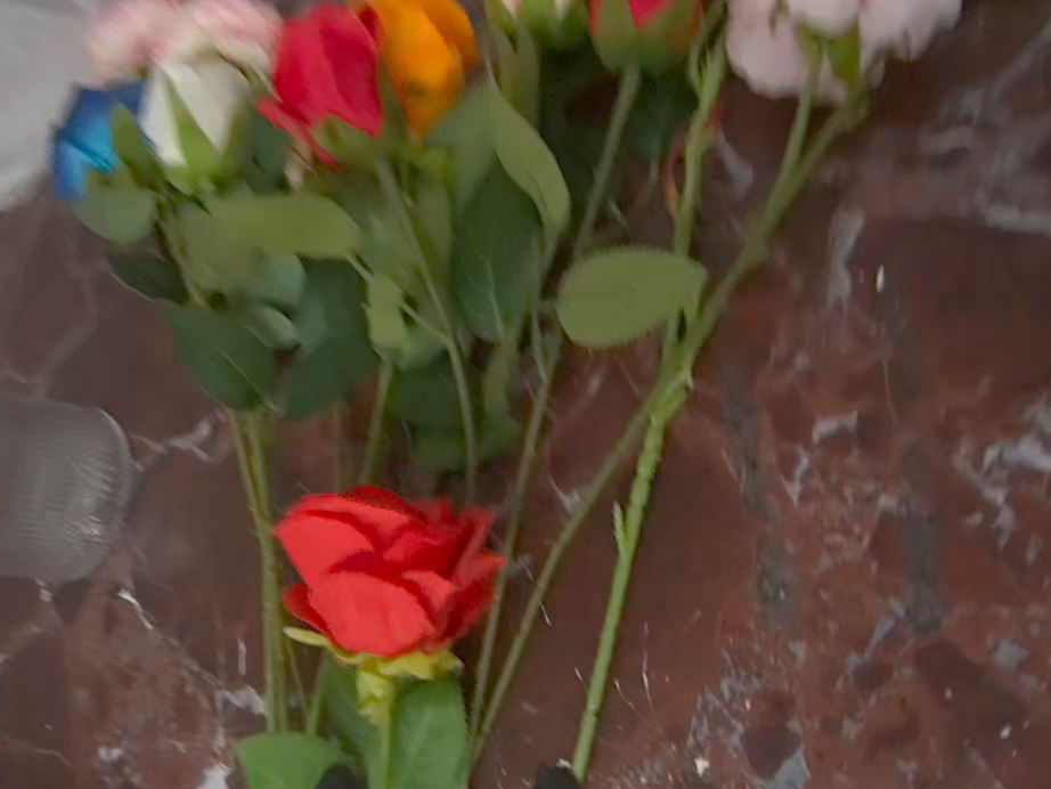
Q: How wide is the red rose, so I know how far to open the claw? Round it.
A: Roughly 7 centimetres
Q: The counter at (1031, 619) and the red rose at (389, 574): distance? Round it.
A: Roughly 19 centimetres
